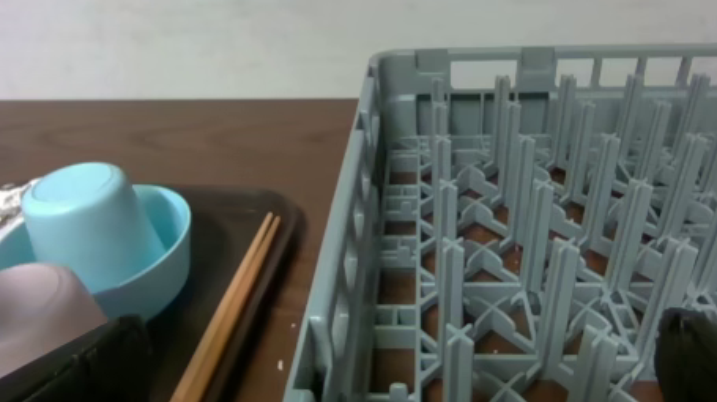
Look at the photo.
As the camera sees it, are both 'the gripper isn't right of the light-blue cup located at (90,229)' and 'the light-blue cup isn't left of the gripper' true?

no

If the goal is to get the light-blue bowl located at (142,295) nearer the photo's vertical midline, should I tap its left or right side?

left

If the image is split into two equal columns numbered 0 and 1 from the right, which holds the light-blue cup, column 0 or column 1?

column 1

